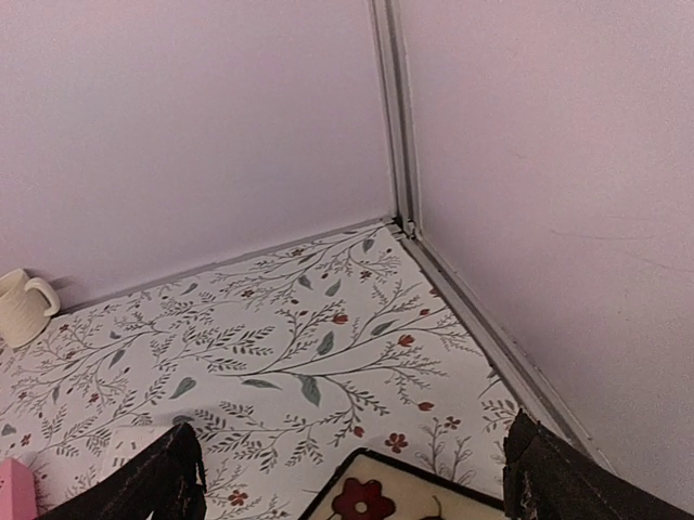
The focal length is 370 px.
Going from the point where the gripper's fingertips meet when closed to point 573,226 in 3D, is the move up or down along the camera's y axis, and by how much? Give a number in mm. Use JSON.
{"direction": "up", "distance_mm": 75}

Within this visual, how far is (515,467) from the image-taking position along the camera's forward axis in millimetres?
86

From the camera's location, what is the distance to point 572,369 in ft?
0.857

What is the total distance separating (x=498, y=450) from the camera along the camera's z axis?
0.756ft

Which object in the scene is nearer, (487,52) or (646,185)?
(646,185)

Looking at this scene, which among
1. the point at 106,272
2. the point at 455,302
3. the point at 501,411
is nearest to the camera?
the point at 501,411

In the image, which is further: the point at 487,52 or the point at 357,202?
the point at 357,202

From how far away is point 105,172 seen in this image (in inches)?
16.10

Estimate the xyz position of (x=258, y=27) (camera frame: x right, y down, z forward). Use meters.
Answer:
(-0.109, -0.278, 0.378)

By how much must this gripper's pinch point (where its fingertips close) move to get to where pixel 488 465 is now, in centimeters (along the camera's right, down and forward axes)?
(9.8, 9.6, 13.0)

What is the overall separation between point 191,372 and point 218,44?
373mm

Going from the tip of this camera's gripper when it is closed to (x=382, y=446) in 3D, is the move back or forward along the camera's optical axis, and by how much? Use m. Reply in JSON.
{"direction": "forward", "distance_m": 0.159}

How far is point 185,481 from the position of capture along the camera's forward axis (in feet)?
0.268

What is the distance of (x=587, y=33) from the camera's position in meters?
0.161

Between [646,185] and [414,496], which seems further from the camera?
[414,496]

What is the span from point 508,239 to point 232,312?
305 millimetres

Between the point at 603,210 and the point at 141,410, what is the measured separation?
42.0 cm

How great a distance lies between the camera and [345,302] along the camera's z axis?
0.394 metres

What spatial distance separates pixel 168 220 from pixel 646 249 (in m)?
0.522

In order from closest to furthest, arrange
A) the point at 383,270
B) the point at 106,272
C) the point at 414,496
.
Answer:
1. the point at 414,496
2. the point at 383,270
3. the point at 106,272

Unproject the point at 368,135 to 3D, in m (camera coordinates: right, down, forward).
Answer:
(0.027, -0.168, 0.490)

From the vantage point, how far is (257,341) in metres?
0.362

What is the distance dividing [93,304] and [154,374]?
22.7cm

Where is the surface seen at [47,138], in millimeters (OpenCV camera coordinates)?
(-398, -158, 357)

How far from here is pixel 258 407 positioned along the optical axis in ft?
0.970

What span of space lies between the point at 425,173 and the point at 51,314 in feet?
1.931

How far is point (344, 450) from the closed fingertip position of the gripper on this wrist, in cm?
18.5
